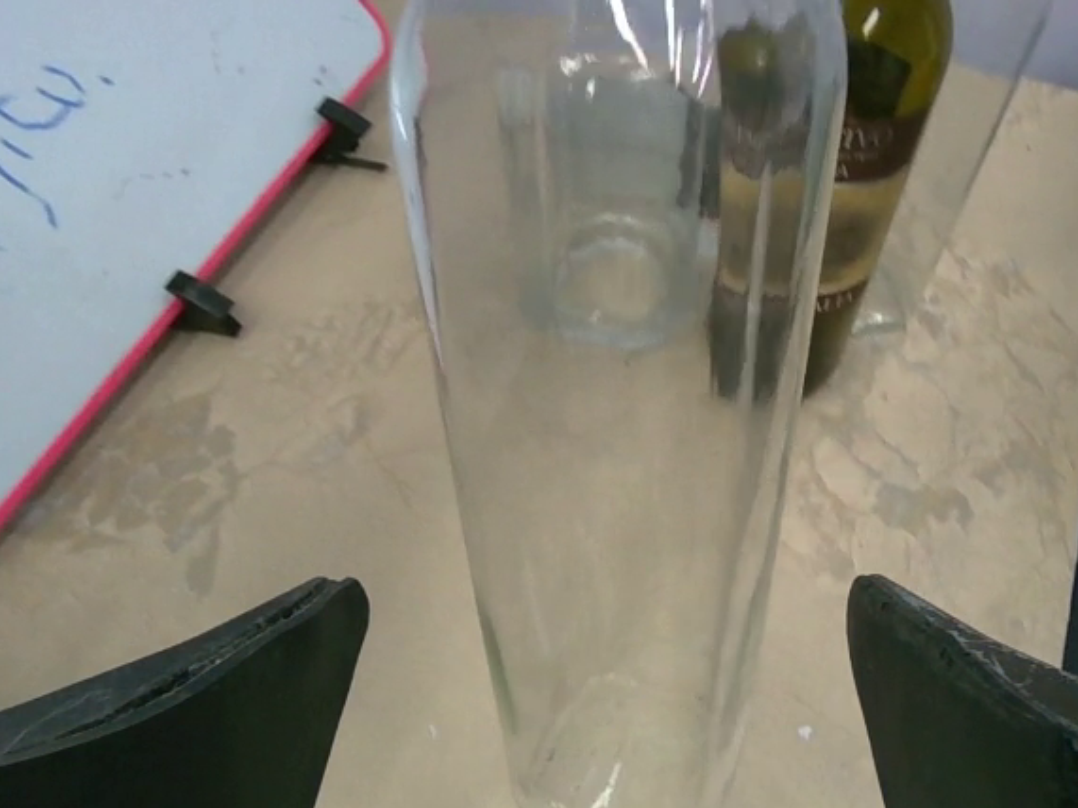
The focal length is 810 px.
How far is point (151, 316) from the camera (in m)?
0.408
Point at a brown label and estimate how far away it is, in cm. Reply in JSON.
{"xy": [878, 146], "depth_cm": 29.6}
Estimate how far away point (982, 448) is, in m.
0.417
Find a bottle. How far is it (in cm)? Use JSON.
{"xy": [899, 70], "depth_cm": 27.6}
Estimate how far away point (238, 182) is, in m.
0.447
